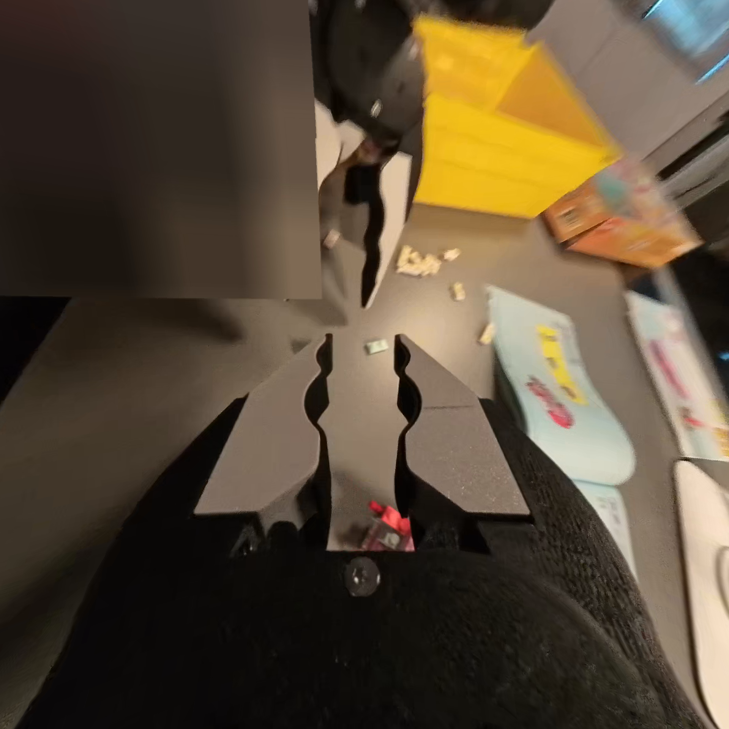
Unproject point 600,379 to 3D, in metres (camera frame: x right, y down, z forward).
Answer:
(0.267, 0.017, 0.346)

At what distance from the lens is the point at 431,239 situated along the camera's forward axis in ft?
1.06

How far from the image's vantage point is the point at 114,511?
0.478ft

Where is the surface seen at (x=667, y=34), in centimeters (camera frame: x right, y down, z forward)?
(205.4, -223.7, 207.2)

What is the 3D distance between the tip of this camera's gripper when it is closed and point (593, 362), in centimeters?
33.4

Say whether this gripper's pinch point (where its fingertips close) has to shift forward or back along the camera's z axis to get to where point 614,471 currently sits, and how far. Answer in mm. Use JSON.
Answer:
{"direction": "forward", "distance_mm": 117}

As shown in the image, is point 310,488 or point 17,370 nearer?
point 310,488

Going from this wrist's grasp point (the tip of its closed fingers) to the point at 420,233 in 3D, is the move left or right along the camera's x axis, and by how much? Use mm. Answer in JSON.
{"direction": "right", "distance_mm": 59}

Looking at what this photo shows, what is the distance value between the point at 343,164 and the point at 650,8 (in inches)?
130.44

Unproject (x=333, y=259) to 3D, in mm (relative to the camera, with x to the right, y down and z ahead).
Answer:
(-26, -89, 258)

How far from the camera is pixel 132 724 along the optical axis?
0.04 m

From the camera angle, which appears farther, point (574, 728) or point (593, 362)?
point (593, 362)

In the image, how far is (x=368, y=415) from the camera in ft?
0.71

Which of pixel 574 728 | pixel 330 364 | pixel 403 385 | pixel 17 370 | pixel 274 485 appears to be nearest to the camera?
pixel 574 728

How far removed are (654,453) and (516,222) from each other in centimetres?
31.7

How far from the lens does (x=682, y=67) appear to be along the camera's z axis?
86.52 inches

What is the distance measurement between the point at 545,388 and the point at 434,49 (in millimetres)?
420

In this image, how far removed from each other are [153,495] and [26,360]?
0.543 ft

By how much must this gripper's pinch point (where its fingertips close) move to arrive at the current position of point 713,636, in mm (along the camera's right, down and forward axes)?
(297, 245, 107)

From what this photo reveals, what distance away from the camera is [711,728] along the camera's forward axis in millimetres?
230

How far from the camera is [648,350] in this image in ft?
1.34

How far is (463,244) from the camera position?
0.34 meters

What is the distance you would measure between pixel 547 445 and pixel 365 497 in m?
0.15

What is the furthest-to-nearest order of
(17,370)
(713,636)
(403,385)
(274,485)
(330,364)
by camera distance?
(713,636) > (17,370) > (330,364) > (403,385) > (274,485)

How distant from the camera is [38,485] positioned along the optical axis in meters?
0.14

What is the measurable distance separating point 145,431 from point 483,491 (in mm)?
171

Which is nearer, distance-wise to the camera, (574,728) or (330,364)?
(574,728)
